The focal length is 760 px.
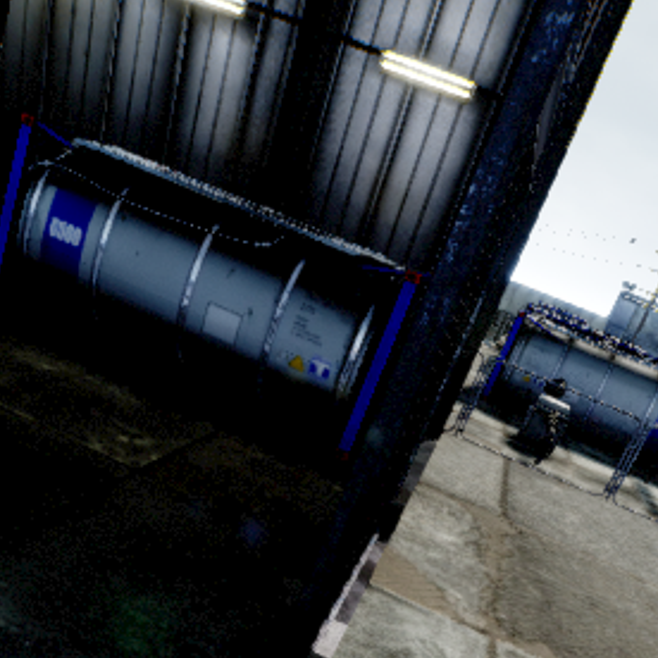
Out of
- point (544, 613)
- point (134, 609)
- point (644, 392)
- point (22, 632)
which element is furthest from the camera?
point (644, 392)

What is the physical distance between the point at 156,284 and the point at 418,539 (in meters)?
5.95

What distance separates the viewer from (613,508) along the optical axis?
50.0 ft

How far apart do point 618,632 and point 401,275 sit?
5.77 meters

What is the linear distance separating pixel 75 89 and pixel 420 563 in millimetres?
12218

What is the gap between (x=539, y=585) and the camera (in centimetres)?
967

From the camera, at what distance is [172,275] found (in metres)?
12.5

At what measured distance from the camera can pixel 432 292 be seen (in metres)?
4.80

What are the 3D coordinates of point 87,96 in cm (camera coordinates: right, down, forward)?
(-483, -443, 1634)

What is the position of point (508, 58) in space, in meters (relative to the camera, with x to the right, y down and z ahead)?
(2.95, -4.26, 13.66)

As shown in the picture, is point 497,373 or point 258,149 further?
point 497,373

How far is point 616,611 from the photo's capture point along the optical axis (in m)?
9.74

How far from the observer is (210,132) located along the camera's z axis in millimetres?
15720

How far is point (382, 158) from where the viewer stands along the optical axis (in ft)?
48.6

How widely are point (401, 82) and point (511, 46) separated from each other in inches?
74.4

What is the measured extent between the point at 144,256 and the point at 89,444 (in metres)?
4.47

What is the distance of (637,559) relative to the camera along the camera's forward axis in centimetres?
1244

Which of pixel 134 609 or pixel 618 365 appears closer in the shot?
pixel 134 609

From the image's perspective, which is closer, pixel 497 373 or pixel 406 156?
pixel 406 156

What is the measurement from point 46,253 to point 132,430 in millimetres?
4640

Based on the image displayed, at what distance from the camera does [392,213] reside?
591 inches

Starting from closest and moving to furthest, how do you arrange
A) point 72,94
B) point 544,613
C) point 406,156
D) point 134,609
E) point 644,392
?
point 134,609 < point 544,613 < point 406,156 < point 72,94 < point 644,392

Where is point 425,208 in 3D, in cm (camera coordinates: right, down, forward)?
(178, -207, 1480)
